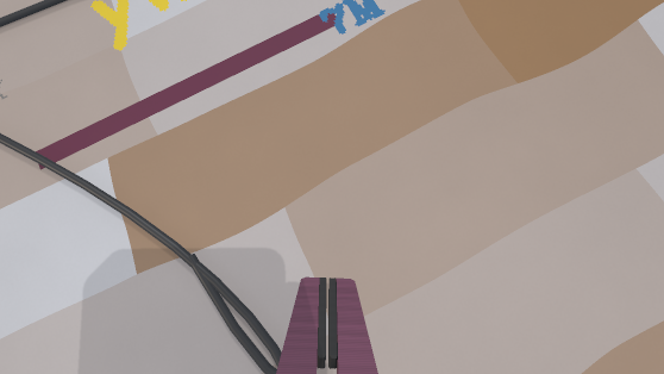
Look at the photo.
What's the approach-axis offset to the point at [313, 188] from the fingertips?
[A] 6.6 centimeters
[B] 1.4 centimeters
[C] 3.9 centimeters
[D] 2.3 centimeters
[C] 3.9 centimeters
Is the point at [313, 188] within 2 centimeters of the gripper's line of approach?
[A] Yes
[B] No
[A] Yes
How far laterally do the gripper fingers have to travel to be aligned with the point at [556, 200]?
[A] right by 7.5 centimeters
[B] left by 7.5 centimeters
[A] right by 7.5 centimeters
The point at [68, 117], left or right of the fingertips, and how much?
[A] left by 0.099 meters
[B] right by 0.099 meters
[A] left by 0.099 meters
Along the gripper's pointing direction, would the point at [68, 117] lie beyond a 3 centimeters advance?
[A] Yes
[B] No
[A] Yes
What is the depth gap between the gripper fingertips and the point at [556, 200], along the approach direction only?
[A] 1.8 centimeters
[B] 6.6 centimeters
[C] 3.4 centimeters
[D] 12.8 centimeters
[C] 3.4 centimeters
